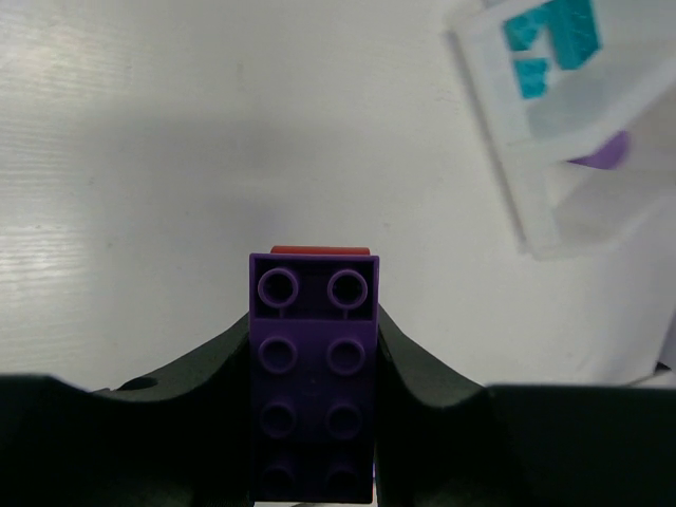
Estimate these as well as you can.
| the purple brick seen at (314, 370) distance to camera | 98mm |
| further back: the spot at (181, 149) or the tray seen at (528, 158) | the tray seen at (528, 158) |
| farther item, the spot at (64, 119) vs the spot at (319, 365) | the spot at (64, 119) |
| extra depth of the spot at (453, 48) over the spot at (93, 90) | 98mm |
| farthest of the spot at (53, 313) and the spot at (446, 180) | the spot at (446, 180) |
